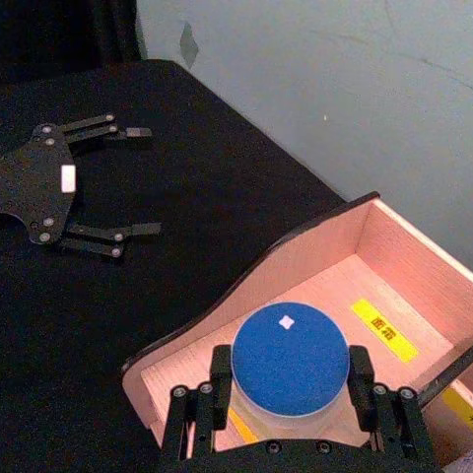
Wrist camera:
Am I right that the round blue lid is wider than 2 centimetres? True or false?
True
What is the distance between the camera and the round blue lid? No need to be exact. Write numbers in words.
Fifteen centimetres
